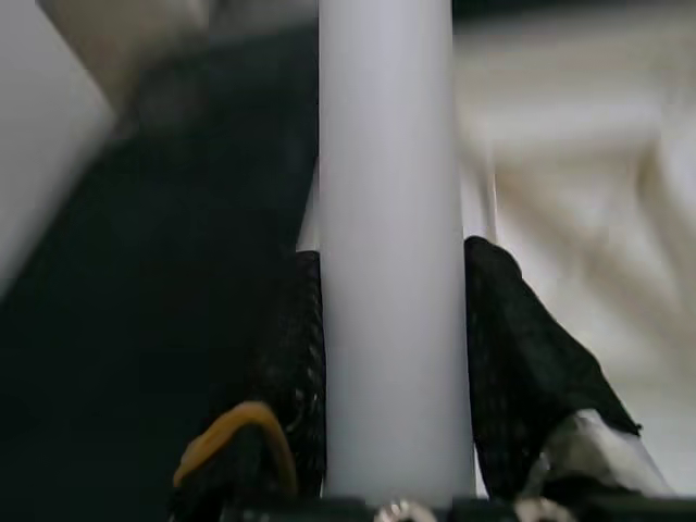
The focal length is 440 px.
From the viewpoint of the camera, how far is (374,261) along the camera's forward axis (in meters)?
0.078

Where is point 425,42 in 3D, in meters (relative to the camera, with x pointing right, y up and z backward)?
(0.015, 0.042, -0.086)

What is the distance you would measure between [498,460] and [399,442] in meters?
0.015

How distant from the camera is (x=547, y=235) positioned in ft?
0.882

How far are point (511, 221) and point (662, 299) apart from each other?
3.67 inches

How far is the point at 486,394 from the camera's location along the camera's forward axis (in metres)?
0.070

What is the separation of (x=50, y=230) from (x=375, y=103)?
492 millimetres

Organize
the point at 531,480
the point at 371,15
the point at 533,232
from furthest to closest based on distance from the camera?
the point at 533,232 > the point at 371,15 > the point at 531,480

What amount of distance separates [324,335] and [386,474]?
0.026 m

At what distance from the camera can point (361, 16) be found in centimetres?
8.6

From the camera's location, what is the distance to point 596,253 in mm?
252

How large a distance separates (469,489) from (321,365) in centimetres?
3.2

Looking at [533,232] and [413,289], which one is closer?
[413,289]

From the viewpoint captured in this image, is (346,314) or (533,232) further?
(533,232)

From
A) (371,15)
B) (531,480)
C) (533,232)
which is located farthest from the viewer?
(533,232)

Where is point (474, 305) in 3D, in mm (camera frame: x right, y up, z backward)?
(22, -9, -77)

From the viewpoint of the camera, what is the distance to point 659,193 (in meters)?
0.265

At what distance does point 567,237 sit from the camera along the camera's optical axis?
0.262 meters

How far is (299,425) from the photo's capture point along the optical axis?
6.1 centimetres

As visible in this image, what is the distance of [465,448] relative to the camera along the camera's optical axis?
7.3cm

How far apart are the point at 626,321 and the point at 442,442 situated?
20.2 centimetres

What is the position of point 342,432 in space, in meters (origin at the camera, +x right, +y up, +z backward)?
(-0.002, -0.031, -0.074)
